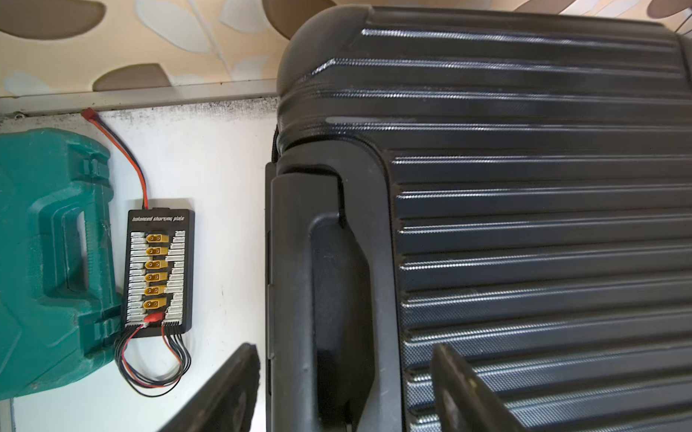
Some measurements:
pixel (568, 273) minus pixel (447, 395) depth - 3 inches
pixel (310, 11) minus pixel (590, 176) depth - 5 inches
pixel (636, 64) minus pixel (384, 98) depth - 1 inch
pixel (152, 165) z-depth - 13 inches
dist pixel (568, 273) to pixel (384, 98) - 6 inches
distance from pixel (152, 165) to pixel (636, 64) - 19 inches
